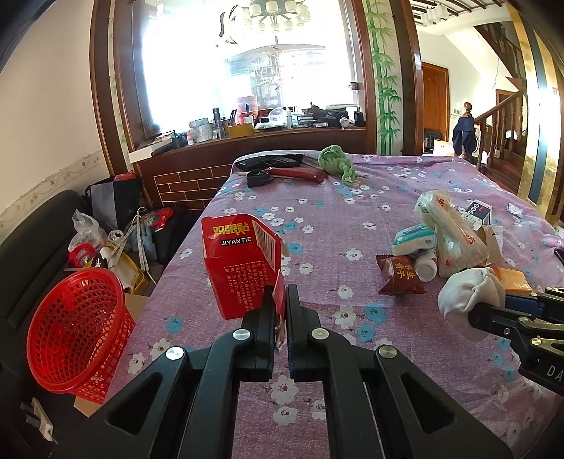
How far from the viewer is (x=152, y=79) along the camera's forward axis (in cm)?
88.8

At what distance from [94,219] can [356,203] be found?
3.889ft

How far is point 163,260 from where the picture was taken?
0.819 meters

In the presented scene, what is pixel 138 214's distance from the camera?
0.974 metres

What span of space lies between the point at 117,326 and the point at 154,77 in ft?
4.573

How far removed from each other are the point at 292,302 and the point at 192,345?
5.70 inches

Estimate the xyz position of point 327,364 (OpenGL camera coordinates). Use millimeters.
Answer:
(17, -45, -65)

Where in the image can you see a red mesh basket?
[75,328]

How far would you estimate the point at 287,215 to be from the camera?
389 mm

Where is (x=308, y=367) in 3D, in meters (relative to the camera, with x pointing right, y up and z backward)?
(0.010, -0.047, -0.067)

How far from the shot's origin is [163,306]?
0.740ft

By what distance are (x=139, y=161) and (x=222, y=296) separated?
1.212 metres

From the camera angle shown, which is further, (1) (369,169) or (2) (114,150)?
(2) (114,150)

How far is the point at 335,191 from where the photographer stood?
1.476 ft

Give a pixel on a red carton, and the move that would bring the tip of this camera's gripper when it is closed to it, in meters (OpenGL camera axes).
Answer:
[236,261], offset (-0.023, 0.021, 0.019)

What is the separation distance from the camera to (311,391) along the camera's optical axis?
5.56 inches

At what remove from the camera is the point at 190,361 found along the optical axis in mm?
67

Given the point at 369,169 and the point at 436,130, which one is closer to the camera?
the point at 369,169

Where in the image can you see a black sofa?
[32, 240]

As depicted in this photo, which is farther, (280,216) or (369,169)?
(369,169)

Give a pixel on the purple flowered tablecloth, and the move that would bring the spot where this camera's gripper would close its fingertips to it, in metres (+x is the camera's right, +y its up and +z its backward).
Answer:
(327,219), offset (0.080, 0.061, -0.233)
